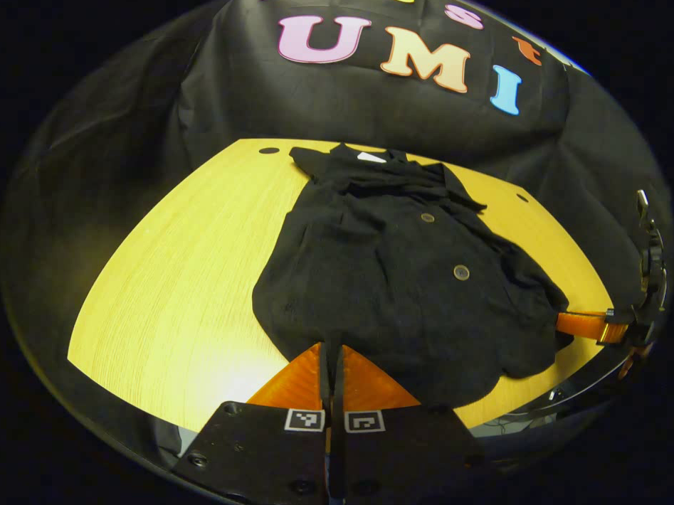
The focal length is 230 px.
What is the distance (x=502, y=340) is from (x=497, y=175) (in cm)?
78.4

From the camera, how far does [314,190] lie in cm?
30.8

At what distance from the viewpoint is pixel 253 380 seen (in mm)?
136

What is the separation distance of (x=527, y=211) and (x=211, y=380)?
2.447 feet

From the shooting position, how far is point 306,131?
0.662 meters

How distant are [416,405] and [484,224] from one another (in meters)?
0.328

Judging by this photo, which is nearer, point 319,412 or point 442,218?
point 319,412

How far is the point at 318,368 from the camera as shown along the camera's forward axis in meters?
0.109

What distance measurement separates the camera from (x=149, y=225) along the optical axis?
0.238 m

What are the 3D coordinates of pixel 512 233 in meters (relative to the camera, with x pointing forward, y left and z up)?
(0.339, -0.340, 0.043)

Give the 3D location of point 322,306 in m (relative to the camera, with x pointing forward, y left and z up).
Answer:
(0.181, 0.012, -0.051)

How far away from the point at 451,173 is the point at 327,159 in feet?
0.763

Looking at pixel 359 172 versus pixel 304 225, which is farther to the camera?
pixel 359 172

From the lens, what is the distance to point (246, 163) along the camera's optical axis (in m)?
0.415

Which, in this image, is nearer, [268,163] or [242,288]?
[242,288]

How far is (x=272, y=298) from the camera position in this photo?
18.5cm

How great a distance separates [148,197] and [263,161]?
0.478 m

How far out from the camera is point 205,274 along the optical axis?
0.200 m

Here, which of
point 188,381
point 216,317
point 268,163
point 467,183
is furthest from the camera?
point 467,183

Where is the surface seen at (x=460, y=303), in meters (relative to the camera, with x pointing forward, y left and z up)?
(0.194, -0.123, -0.057)

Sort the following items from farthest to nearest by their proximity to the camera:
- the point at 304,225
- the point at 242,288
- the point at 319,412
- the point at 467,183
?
the point at 467,183, the point at 304,225, the point at 242,288, the point at 319,412

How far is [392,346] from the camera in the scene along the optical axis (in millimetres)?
160

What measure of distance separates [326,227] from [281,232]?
2.00 inches
